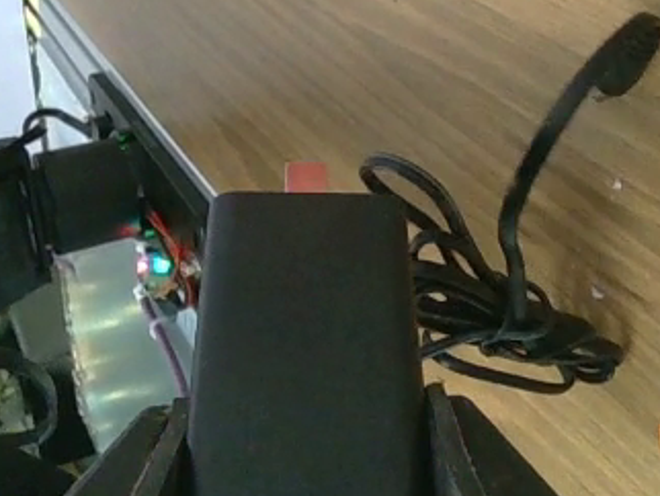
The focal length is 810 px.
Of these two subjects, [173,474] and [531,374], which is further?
[531,374]

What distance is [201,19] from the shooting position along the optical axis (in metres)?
0.365

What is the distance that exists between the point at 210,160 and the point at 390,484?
1.097 feet

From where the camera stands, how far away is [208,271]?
0.097 meters

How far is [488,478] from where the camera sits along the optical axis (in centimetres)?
7.5

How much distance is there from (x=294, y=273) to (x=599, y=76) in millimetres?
102

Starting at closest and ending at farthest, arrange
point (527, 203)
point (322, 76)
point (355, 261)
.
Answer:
point (355, 261) → point (527, 203) → point (322, 76)

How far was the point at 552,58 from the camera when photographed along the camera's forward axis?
186mm

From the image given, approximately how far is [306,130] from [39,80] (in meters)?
0.516

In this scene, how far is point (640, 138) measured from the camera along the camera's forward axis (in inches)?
6.77

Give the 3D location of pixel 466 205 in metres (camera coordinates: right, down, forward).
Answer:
(0.039, -0.012, 0.232)

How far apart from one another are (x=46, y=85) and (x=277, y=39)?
473 millimetres

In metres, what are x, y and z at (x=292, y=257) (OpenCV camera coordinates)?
(-0.005, 0.001, 0.097)

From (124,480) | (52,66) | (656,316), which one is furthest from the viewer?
(52,66)

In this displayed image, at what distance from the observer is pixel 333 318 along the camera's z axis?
0.092 m

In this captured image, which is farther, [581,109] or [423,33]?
[423,33]

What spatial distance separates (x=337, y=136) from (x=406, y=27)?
0.205 ft

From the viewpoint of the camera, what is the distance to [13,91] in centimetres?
73.1

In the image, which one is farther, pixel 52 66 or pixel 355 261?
pixel 52 66

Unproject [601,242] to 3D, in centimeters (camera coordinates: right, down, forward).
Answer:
(6.3, -0.2, 19.0)

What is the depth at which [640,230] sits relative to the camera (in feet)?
0.589

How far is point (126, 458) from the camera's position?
79mm

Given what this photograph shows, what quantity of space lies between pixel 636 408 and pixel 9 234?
33.0 centimetres
